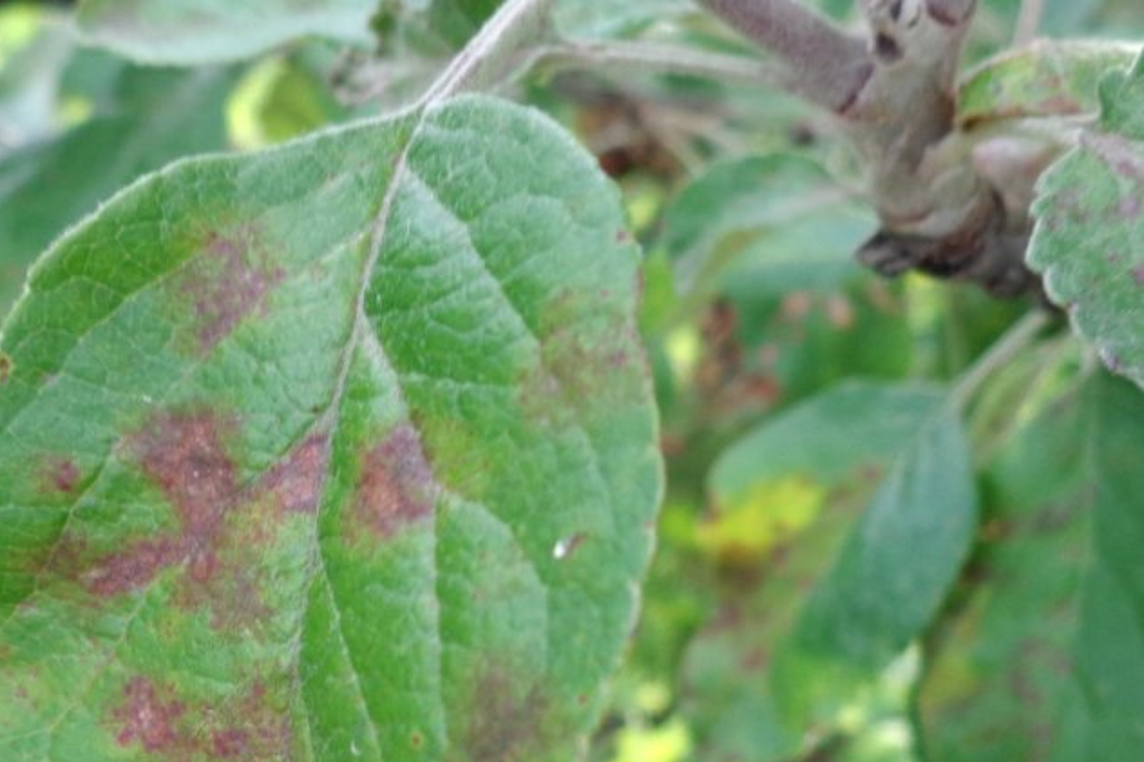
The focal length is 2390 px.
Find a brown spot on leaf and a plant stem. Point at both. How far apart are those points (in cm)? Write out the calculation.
Brown spot on leaf: pixel (187, 493), depth ≈ 18.1 cm
Plant stem: pixel (665, 62), depth ≈ 20.6 cm
Difference across the image ≈ 5.5 cm
Depth difference = 20.6 - 18.1 = 2.5 cm
Straight-line distance = √(difference across the image² + depth difference²) = √(5.5² + 2.5²) = 6.0 cm
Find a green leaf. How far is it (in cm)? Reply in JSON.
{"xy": [828, 560], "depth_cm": 28.0}
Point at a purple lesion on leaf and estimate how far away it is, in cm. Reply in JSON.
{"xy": [200, 520], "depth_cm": 18.1}
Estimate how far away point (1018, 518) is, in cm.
26.3
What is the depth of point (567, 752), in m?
0.165
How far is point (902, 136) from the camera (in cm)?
20.0
